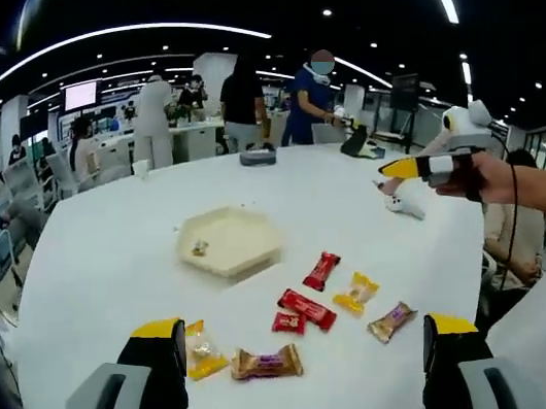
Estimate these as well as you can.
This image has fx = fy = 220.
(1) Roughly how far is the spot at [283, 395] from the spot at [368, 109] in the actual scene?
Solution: approximately 660.5 centimeters
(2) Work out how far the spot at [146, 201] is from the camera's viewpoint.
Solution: approximately 61.3 centimeters
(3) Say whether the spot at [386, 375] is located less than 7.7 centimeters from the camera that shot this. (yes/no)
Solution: no
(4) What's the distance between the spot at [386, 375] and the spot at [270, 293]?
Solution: approximately 21.3 centimeters
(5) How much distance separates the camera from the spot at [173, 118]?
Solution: approximately 272.8 centimeters
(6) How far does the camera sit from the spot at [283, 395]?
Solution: approximately 17.4 centimeters
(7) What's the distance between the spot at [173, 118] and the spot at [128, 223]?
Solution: approximately 277.2 centimeters
